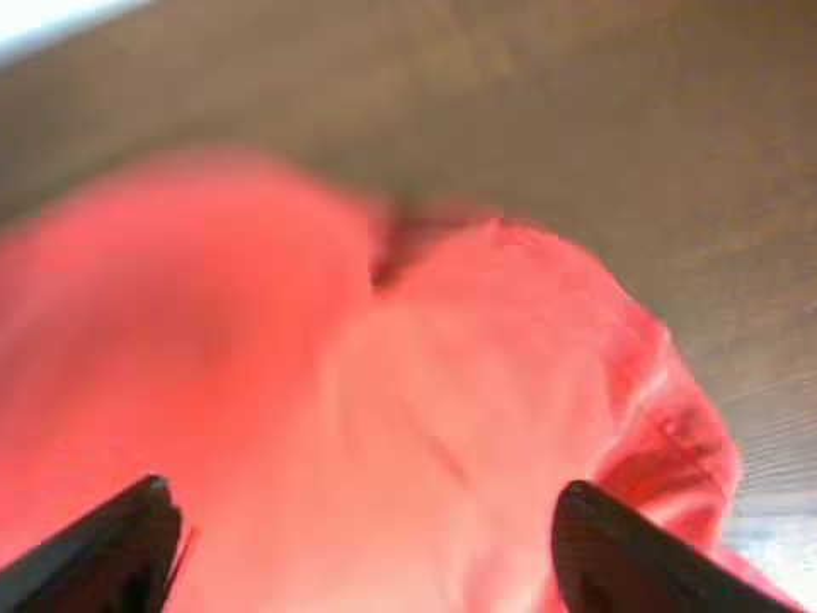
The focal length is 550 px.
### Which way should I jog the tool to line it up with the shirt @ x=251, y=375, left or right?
left

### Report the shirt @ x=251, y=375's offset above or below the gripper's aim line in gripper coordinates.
8.8cm down

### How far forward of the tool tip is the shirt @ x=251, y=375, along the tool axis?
approximately 18.5cm

